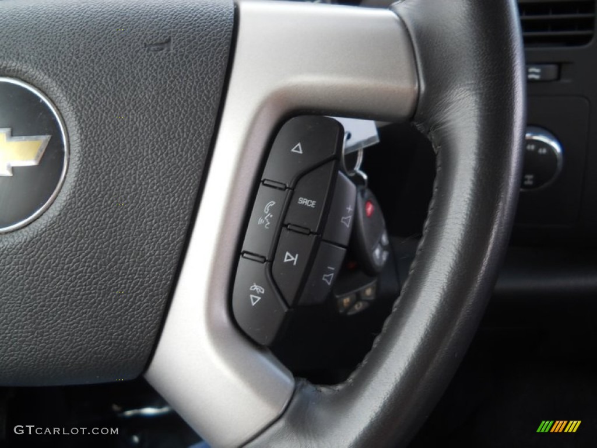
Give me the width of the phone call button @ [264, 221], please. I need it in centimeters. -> 1.2 cm
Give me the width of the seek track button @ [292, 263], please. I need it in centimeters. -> 1.5 cm
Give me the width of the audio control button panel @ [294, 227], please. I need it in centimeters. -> 3.9 cm
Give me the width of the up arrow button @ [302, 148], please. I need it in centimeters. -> 2.1 cm
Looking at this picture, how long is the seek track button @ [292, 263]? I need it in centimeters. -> 2.8 cm
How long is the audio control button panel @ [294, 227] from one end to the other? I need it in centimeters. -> 9.2 cm
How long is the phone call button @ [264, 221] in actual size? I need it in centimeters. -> 2.7 cm
